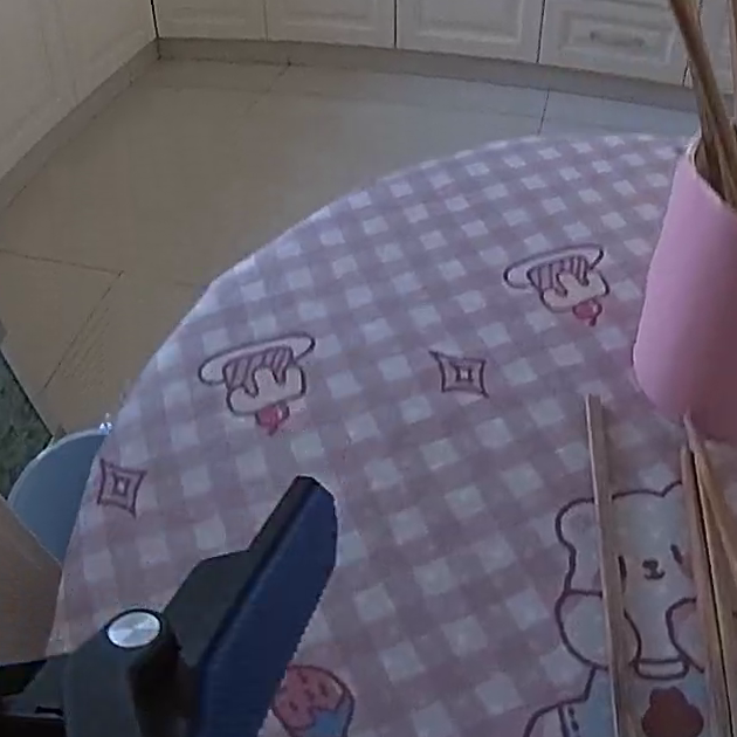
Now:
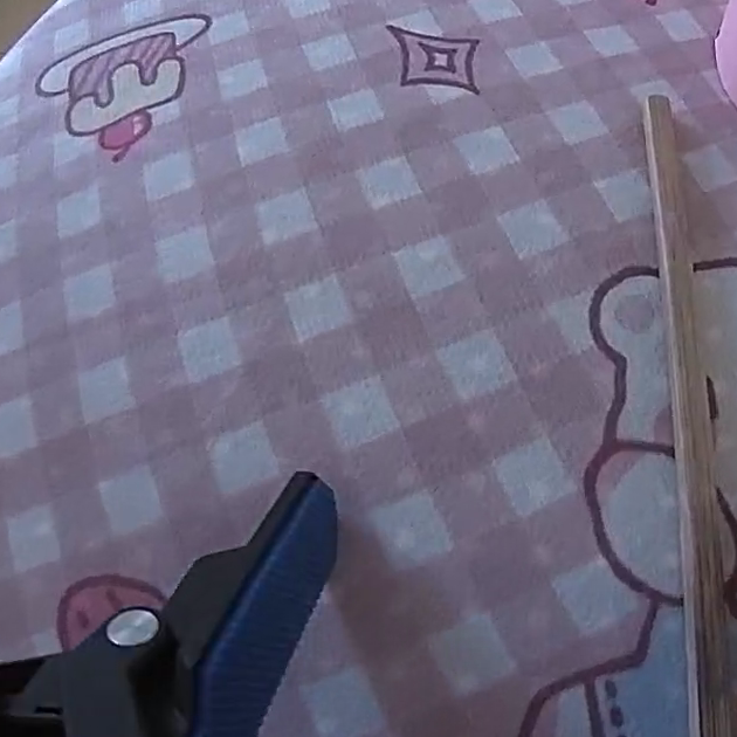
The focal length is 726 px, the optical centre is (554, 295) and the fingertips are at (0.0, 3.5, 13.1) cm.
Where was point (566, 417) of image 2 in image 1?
[544, 578]
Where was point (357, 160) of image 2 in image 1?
[420, 441]
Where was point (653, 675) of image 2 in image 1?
[593, 705]
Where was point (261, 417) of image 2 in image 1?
[380, 581]
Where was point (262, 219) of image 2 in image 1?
[369, 475]
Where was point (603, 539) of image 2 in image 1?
[565, 638]
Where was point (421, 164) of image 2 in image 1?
[457, 442]
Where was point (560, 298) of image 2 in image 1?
[539, 516]
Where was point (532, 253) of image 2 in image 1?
[523, 493]
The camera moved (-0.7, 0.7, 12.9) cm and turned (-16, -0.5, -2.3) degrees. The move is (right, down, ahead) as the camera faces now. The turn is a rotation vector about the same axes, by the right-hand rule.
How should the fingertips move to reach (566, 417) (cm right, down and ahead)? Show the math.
Same point in image 1: (544, 578)
Lens distortion: too large to triangulate
Estimated depth ≈ 13.5 cm
Right of the camera = (x − centre x) × depth ÷ focal length = (566 − 554) × 13.5 ÷ 726 = 0.2 cm
Down from the camera = (y − centre y) × depth ÷ focal length = (417 − 295) × 13.5 ÷ 726 = 2.3 cm
Offset = (right, down, depth) − fingertips = (0.2, 2.3, 13.5) − (0.0, 3.5, 13.1) = (0.2, -1.2, 0.4) cm
Would the fingertips close on that exact spot? maybe
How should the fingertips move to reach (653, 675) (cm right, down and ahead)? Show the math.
Same point in image 1: (593, 705)
Lens distortion: too large to triangulate
Estimated depth ≈ 11.2 cm
Right of the camera ≈ 1.7 cm
Down from the camera ≈ 6.6 cm
Offset = (right, down, depth) − fingertips = (1.7, 6.6, 11.2) − (0.0, 3.5, 13.1) = (1.7, 3.1, -1.9) cm
Would the fingertips close on that exact spot? no
